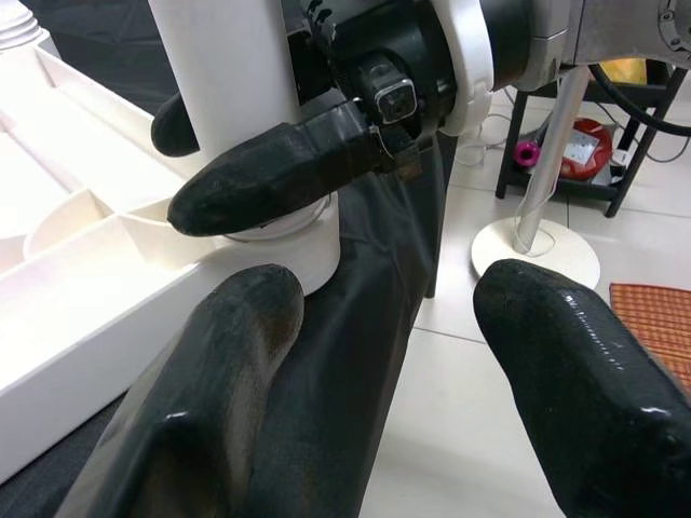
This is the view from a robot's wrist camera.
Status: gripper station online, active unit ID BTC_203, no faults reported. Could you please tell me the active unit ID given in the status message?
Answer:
The active unit ID is BTC_203.
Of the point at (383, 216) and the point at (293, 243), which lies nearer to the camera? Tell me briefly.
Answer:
The point at (293, 243) is in front.
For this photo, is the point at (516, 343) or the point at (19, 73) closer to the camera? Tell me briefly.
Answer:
It's the point at (516, 343).
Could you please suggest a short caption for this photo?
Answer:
A robotic gripper grasps a white cylinder beside a white tray.
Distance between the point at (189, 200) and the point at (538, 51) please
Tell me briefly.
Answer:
Close to 121 millimeters.
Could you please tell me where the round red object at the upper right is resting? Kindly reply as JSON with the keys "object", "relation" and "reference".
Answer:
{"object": "round red object", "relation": "on", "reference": "lower shelf of the black cart"}
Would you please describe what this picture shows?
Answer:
A robot gripper with black fingers holds a white cylinder at the edge of a white compartmented tray, with a tiled floor, a pole stand and a black cart in the background.
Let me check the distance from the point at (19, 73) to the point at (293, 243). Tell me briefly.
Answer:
Roughly 263 millimeters.
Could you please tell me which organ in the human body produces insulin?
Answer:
The pancreas
